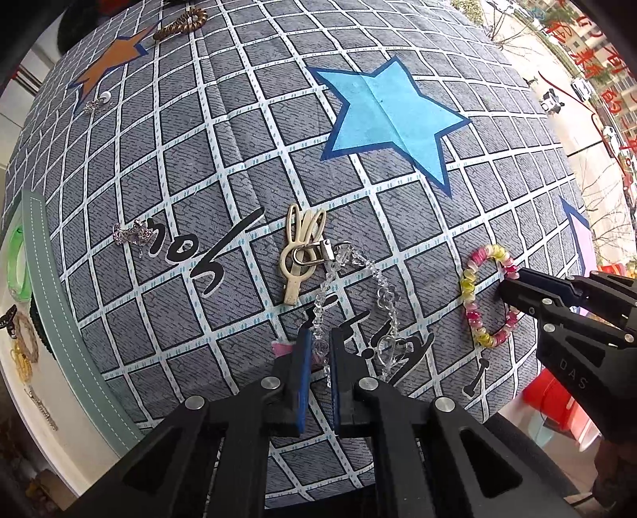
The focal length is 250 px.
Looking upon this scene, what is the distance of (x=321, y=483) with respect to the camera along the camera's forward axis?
13.1cm

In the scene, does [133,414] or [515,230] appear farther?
[515,230]

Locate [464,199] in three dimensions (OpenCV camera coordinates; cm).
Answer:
(10.3, -5.2, 15.0)

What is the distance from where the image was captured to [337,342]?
109 millimetres

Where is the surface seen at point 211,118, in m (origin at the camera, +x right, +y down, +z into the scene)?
(-0.076, -0.106, 0.133)

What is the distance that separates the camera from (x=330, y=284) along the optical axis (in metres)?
0.138

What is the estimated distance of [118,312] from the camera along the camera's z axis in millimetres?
123

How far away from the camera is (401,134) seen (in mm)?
147

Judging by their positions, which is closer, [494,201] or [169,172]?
[169,172]

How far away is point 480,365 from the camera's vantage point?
0.147m

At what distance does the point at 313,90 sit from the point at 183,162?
10.4 cm

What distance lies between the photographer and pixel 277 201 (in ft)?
0.450

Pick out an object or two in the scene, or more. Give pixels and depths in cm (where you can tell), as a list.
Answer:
- white tray (24,382)
- clear crystal bead strand (382,295)
- checked tabletop (238,119): 13.5 cm

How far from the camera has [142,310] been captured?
126mm

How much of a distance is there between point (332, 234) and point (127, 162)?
0.162 m

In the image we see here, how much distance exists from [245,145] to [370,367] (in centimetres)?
15.7

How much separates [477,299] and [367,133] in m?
0.138
